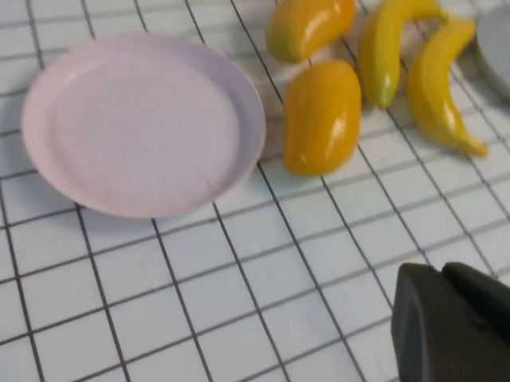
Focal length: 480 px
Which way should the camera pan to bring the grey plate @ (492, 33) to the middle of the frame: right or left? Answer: Right
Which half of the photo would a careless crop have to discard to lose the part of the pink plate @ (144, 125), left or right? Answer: Left
